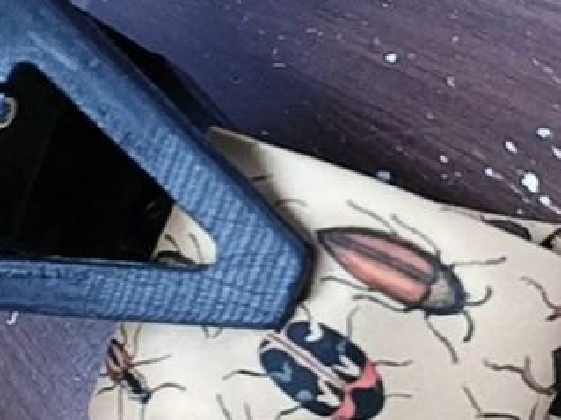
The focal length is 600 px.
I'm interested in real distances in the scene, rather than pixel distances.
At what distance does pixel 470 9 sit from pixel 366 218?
0.11 m

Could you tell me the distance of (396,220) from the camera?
3.86 inches

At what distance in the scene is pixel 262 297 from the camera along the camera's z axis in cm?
9.6

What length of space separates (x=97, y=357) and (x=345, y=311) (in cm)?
10.9

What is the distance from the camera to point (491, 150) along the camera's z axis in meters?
0.15

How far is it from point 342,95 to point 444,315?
0.10m

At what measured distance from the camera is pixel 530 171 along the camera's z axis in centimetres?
14.5

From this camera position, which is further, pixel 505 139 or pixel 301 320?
pixel 505 139

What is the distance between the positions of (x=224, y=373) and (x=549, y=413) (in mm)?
58

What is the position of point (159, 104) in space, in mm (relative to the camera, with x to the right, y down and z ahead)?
(-20, -17, 97)

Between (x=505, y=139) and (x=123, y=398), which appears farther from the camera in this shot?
(x=505, y=139)

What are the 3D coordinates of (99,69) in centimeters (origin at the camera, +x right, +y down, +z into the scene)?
(-3.1, -2.3, 9.5)

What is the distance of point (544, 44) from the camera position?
160 mm

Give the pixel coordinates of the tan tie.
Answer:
(389, 392)

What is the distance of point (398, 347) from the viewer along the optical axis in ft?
0.30

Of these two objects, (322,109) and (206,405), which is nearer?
(206,405)

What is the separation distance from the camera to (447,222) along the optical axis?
0.319 ft

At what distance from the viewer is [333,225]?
0.328 feet
